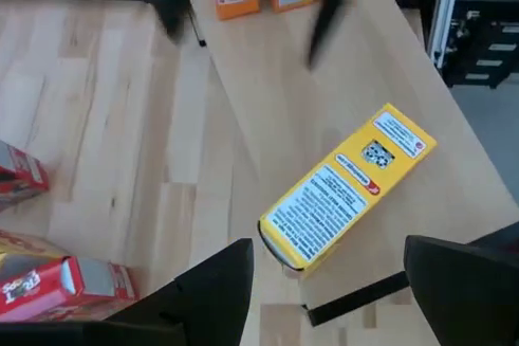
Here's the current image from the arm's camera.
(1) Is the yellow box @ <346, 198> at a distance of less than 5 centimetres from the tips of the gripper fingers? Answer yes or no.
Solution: No.
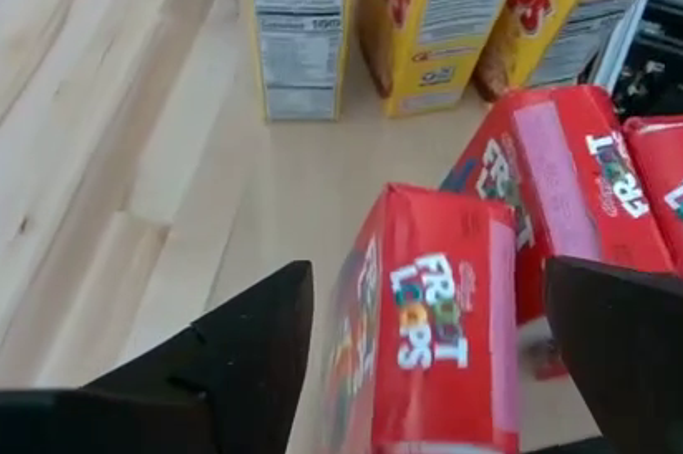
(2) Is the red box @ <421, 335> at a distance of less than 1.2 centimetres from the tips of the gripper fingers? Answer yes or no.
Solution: No.
